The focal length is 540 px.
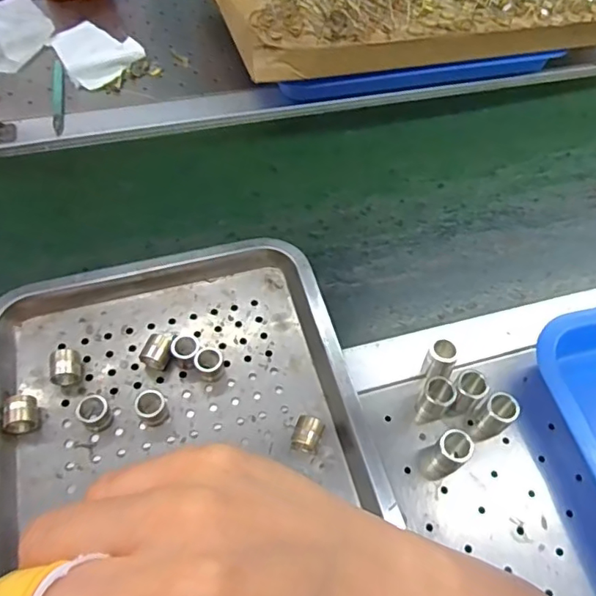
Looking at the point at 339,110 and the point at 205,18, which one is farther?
the point at 205,18

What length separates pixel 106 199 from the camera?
52.5 cm

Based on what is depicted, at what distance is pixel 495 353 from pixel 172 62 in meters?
0.482

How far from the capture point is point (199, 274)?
1.494 ft

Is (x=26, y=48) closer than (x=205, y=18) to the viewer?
Yes

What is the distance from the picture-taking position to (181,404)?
15.81 inches

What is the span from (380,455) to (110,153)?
0.396 meters

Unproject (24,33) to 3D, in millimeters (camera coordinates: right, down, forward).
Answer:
(-309, -301, 638)

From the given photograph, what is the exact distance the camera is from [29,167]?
546 millimetres

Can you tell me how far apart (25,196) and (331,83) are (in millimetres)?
333

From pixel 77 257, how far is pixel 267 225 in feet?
0.554

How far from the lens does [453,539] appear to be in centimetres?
35.6

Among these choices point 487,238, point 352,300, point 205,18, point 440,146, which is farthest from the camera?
point 205,18

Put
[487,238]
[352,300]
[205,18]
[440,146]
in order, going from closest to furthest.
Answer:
[352,300], [487,238], [440,146], [205,18]

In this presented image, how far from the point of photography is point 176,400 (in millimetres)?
403

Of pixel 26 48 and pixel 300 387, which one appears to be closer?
pixel 300 387

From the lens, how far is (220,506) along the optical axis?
0.129 meters

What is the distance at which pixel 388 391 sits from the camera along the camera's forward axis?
16.21 inches

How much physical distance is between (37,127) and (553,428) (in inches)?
21.75

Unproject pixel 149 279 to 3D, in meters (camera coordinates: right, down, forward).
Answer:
(-0.120, -0.015, 0.449)

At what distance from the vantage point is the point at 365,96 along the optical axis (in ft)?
2.024

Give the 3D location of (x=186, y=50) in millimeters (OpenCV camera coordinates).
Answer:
(-130, -292, 651)

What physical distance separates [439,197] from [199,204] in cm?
23.7
